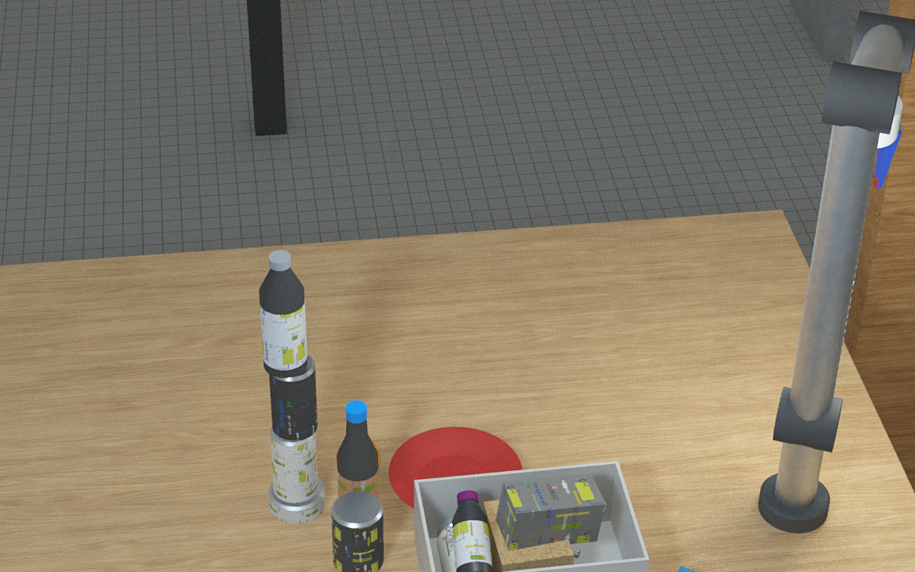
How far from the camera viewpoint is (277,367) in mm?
2684

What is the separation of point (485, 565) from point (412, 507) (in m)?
0.249

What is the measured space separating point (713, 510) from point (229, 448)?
2.466ft

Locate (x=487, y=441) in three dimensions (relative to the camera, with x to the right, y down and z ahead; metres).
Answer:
(0.046, 0.242, 2.982)

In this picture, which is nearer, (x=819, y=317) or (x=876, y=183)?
(x=819, y=317)

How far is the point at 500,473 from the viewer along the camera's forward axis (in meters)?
2.778

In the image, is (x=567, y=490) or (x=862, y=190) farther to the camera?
(x=567, y=490)

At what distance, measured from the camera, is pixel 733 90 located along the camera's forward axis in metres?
5.295

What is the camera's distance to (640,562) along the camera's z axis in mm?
2647

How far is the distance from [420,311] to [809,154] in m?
2.080

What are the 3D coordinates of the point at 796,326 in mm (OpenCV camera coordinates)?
(574, 68, 3246)

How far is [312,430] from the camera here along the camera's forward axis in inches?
109.08

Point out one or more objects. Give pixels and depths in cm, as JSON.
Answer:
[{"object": "bottle", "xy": [471, 535], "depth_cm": 265.9}, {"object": "box", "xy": [550, 511], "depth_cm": 266.3}]

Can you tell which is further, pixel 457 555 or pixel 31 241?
pixel 31 241

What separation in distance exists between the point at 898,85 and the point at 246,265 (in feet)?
4.414

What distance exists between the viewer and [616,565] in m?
2.644

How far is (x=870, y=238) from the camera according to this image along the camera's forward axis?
3623 mm

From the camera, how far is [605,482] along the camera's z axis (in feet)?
9.246
